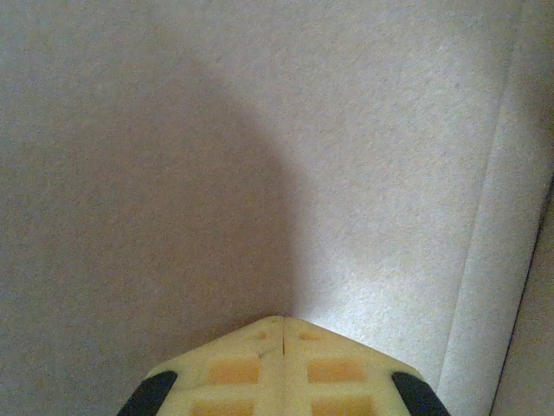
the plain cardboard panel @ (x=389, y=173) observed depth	10.2 cm
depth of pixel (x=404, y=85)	9.8 cm
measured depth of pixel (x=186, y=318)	8.6 cm
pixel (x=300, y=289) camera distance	10.0 cm
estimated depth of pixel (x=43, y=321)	7.0 cm
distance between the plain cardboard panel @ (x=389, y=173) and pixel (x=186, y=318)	7.0 cm
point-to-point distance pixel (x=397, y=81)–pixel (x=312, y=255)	5.5 cm
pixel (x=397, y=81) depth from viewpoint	9.7 cm
